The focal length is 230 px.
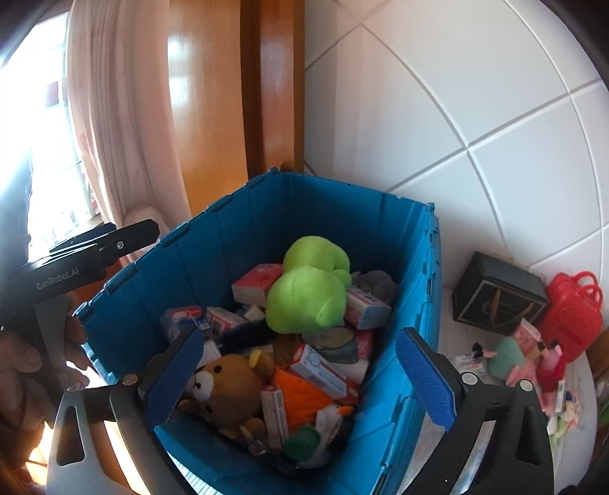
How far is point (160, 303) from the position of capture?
1.088 feet

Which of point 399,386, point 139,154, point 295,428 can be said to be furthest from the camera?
point 139,154

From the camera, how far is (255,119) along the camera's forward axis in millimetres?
523

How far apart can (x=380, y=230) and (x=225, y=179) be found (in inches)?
17.65

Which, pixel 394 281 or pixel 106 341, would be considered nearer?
pixel 106 341

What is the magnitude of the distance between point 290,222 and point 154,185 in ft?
3.161

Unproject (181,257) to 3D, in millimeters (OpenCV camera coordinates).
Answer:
(-198, -4, 358)

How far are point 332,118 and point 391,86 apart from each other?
0.186 meters

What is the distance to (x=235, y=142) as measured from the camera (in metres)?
0.539

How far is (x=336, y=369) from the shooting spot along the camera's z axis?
0.345m

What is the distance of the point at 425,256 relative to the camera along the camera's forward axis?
31.2cm

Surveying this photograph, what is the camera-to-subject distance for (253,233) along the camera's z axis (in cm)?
52.9

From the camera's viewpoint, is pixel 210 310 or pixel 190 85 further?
pixel 190 85

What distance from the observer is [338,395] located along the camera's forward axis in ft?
1.048

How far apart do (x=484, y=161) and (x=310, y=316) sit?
1.836 feet

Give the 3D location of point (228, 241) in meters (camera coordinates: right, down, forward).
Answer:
(-0.145, -0.038, 0.459)

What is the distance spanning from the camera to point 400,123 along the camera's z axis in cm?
47.1
